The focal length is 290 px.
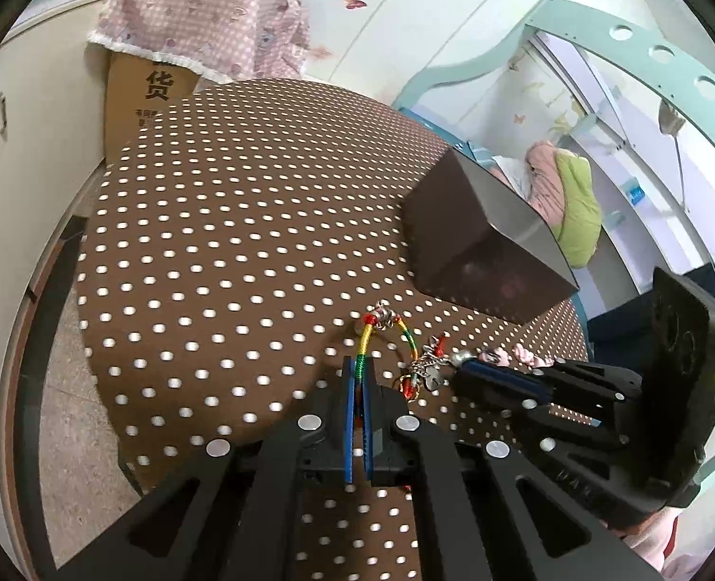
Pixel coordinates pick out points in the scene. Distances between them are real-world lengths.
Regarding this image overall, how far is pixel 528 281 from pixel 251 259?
7.15 inches

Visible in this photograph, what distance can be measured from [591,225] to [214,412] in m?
1.628

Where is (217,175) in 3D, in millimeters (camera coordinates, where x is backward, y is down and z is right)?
(-157, -72, -87)

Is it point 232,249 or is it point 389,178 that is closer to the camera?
point 232,249

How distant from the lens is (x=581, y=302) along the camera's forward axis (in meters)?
1.364

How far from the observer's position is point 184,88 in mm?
592

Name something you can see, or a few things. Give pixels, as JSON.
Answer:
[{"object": "rainbow cord bracelet", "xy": [407, 339]}]

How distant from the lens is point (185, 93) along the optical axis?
1.980 ft

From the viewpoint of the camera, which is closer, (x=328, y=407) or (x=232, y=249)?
(x=328, y=407)

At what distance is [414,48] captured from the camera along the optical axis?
1.084m

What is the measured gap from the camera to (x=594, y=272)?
4.294 ft

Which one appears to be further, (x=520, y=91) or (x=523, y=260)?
(x=520, y=91)

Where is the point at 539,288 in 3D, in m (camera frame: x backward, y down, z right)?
(-0.193, -0.002, 0.139)

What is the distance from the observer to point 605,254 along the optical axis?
4.071 ft

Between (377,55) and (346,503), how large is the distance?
164.3 centimetres

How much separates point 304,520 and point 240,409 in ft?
0.172

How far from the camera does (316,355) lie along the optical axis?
13.2 cm

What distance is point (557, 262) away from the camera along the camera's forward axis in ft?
0.743
